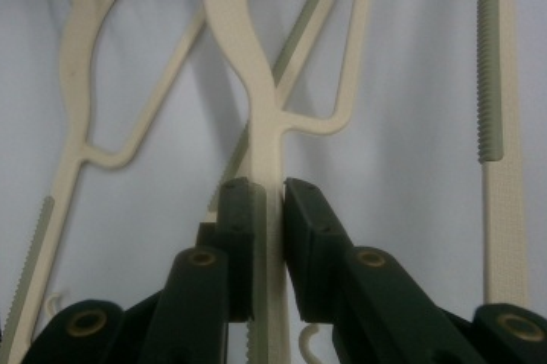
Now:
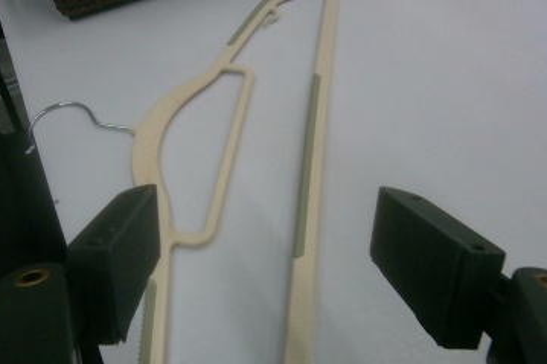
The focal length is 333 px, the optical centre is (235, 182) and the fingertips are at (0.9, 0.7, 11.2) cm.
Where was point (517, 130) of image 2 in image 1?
out of view
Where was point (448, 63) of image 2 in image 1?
out of view
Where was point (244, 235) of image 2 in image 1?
[166, 167]
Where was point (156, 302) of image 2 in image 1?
[50, 221]
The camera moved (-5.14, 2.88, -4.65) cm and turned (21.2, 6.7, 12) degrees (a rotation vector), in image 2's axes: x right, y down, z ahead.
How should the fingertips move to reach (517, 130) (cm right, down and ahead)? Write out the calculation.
Same point in image 1: out of view, so can't triangulate
Estimated depth ≈ 23.0 cm
Right of the camera ≈ 19.7 cm
Down from the camera ≈ -3.7 cm
From the fingertips = (right, down, depth) - fingertips = (19.7, -3.7, 23.0) - (0.9, 0.7, 11.2) = (18.8, -4.4, 11.8) cm
Between the fingers? no
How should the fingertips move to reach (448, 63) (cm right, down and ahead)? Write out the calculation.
Same point in image 1: out of view, so can't triangulate
Estimated depth ≈ 26.8 cm
Right of the camera ≈ 17.4 cm
Down from the camera ≈ -9.7 cm
From the fingertips = (right, down, depth) - fingertips = (17.4, -9.7, 26.8) - (0.9, 0.7, 11.2) = (16.5, -10.4, 15.6) cm
Between the fingers? no
